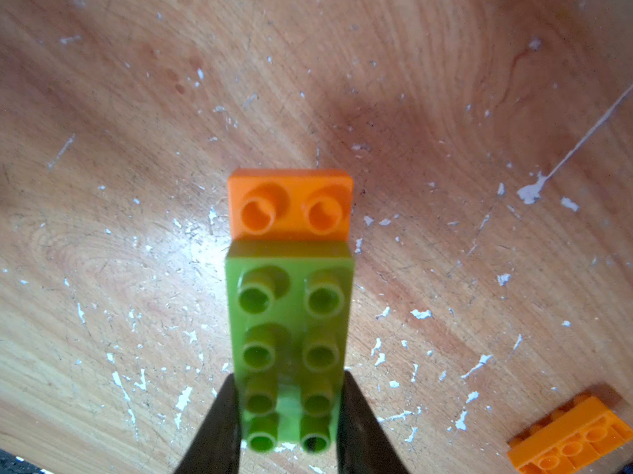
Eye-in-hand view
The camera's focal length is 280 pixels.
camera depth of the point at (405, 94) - 11.3 centimeters
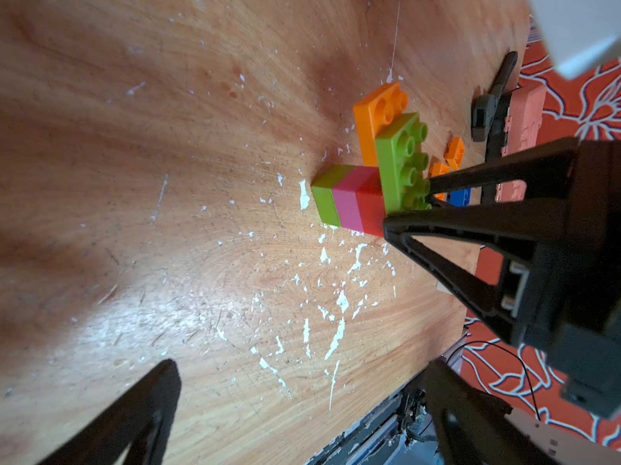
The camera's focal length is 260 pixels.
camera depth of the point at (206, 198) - 13.4 centimeters
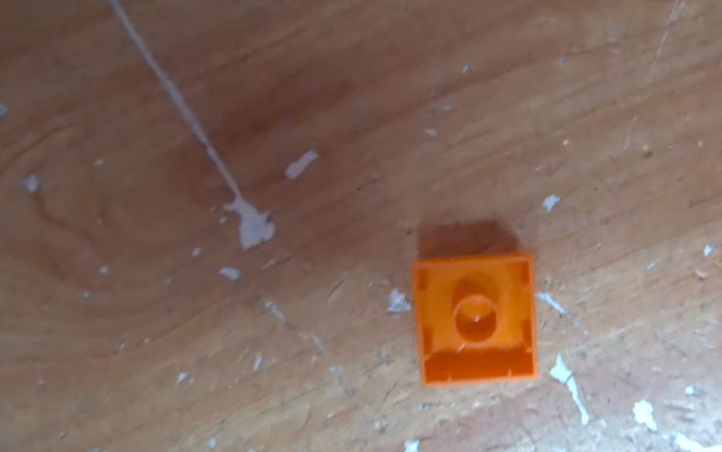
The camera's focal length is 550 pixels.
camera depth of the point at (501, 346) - 14.3 centimeters
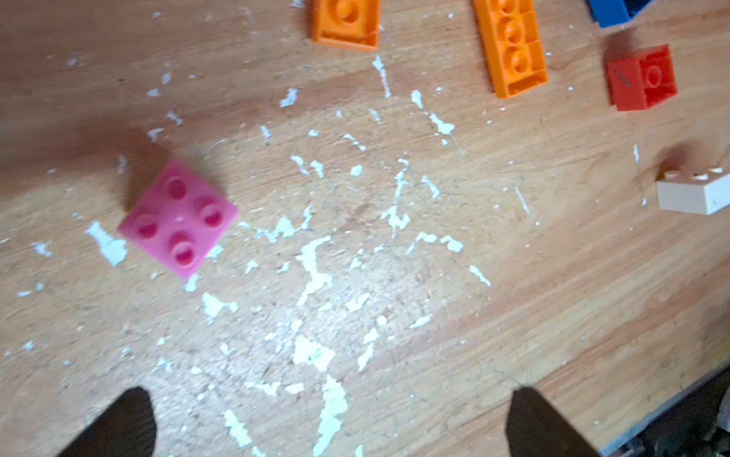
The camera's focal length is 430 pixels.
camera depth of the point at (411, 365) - 26.4 centimeters
